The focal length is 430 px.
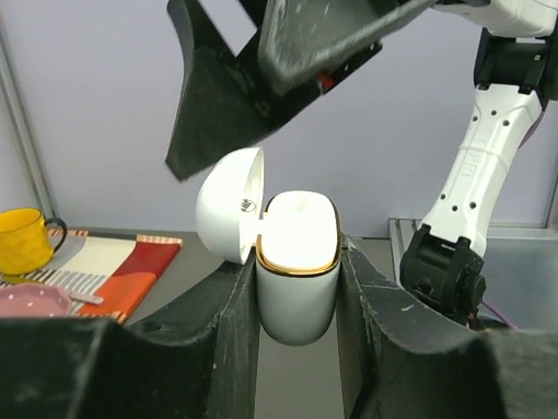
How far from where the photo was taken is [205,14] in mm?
244

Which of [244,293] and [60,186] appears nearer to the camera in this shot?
[244,293]

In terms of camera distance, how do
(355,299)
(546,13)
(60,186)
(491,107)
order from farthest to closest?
(60,186) > (491,107) > (546,13) > (355,299)

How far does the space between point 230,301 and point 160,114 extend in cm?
76.9

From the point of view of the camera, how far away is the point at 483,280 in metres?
0.47

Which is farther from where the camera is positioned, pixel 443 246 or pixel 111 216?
pixel 111 216

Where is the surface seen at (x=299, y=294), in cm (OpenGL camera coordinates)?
(0.5, -2.1, -10.6)

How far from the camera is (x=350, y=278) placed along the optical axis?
0.11m

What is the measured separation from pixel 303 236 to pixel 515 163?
2.426ft

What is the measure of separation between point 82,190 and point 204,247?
1.091 ft

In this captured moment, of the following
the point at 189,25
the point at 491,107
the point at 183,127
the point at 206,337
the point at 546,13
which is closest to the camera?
the point at 206,337

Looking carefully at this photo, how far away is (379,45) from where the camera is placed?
203 millimetres

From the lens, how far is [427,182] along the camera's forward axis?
2.540 ft

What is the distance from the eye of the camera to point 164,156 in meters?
0.84

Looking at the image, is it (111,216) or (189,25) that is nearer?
(189,25)

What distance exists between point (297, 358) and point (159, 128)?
1.661 ft

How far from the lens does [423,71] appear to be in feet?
2.25

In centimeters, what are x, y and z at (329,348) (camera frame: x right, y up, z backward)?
(6.5, -17.7, -54.9)

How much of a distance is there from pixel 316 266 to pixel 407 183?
0.72 m

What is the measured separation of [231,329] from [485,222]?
45.5cm

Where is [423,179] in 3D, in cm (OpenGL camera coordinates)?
(26.6, 5.4, -77.3)

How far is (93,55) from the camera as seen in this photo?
0.77m

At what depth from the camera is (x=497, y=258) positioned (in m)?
0.69
